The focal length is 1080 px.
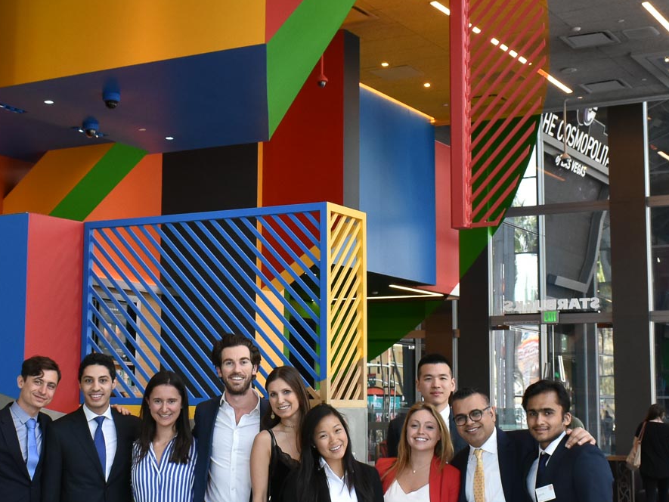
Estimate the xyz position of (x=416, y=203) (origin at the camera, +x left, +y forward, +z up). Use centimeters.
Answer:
(-119, 1566, 69)

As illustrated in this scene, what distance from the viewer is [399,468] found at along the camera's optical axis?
13.7 ft

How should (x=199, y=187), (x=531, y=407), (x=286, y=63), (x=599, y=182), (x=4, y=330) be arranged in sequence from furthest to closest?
(x=599, y=182) → (x=199, y=187) → (x=286, y=63) → (x=4, y=330) → (x=531, y=407)

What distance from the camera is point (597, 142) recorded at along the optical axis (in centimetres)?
1831

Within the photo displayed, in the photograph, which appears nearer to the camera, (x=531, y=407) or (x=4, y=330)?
(x=531, y=407)

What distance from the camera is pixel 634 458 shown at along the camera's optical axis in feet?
41.4

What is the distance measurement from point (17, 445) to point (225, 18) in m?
4.53

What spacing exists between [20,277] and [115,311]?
75 cm

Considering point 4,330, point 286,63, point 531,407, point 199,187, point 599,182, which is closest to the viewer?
point 531,407

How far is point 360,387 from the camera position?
6894 mm

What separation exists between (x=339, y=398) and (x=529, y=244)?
13.0m

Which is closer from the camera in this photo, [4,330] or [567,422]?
[567,422]

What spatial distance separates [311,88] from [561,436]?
9773mm

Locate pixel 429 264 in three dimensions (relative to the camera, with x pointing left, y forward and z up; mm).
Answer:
(-1414, 16027, -204)

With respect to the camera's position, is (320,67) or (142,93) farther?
(320,67)

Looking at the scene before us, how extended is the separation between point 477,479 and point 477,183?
11.7m

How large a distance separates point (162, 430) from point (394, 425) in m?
1.08

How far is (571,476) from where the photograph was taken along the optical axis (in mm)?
3788

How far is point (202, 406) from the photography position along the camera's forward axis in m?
4.45

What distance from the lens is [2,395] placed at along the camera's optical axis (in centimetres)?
608

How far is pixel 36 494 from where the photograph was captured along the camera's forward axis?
15.0 ft

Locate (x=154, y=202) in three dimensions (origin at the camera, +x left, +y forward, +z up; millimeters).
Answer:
(1946, 11652, 521)

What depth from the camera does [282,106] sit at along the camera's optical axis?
30.5 feet
